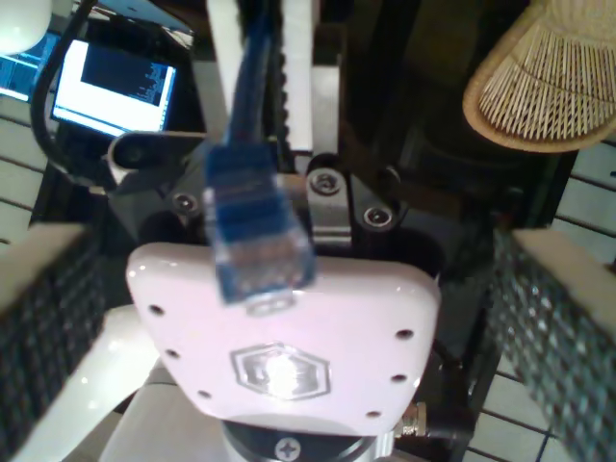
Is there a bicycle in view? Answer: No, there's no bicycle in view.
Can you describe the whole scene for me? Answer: A blue cable with a clear-ended connector hangs in front of a glossy white robot part with a hexagonal emblem, with dark textured gripper pads at the left and right edges. Behind it are black and metal mechanical parts, lit screens at the upper left and a woven tan item at the upper right. Pale tiled flooring shows along the sides.
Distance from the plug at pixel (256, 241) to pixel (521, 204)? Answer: 262.1 centimetres
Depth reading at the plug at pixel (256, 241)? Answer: 8.0 centimetres
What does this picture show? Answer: It shows a blue cable connector in front of a white and black robot mechanism, seen between two textured gripper pads.
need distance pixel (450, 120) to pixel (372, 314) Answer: 254.7 centimetres
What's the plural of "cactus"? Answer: Cacti or cactuses.
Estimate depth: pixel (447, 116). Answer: 260.8 centimetres
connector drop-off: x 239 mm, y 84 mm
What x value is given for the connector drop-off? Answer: The x value is 239 mm.
